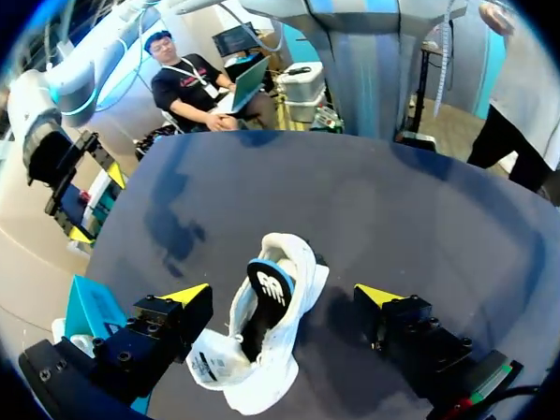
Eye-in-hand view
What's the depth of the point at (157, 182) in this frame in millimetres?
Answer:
Somewhere near 584 mm.
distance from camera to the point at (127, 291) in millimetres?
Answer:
The depth is 399 mm.
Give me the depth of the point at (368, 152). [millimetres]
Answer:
It's 386 mm away.
